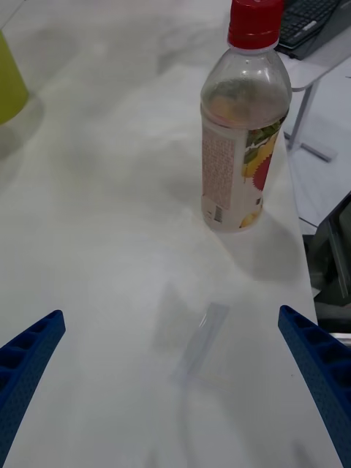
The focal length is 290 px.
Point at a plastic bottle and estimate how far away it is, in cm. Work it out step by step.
Position in the image: (241, 139)
Endpoints: (201, 116), (287, 116)
Size in pixels = 287 - 201 = 86 px
Actual size: about 6.2 cm
Depth = focal length * actual size / size in pixels = 290 * 6.2 / 86 = 20.9 cm
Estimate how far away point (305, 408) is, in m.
0.230
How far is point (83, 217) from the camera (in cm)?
35.4
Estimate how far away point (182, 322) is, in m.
0.275
